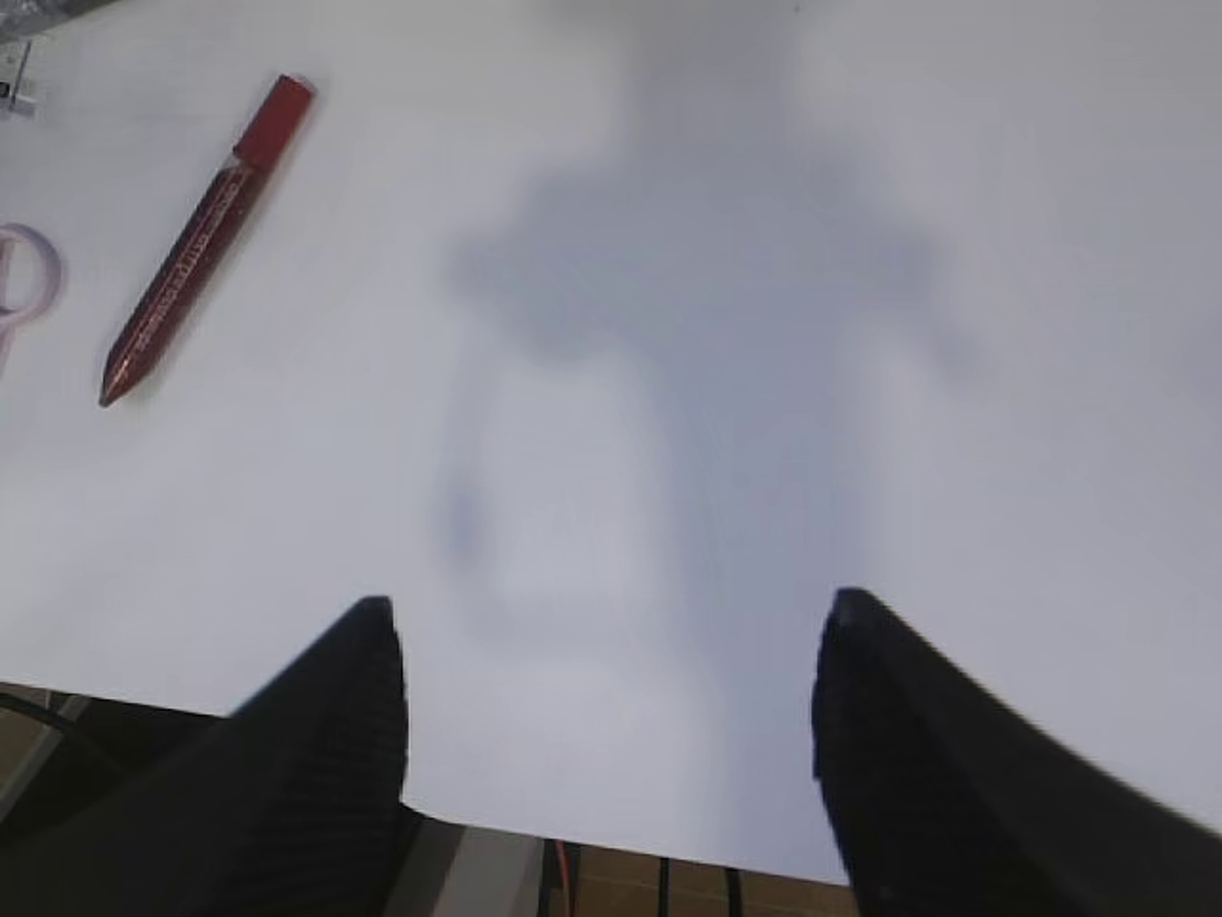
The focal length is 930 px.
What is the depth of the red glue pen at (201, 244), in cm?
31.9
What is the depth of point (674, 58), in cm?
32.8
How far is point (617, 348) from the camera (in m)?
0.331
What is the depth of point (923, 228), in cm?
32.8
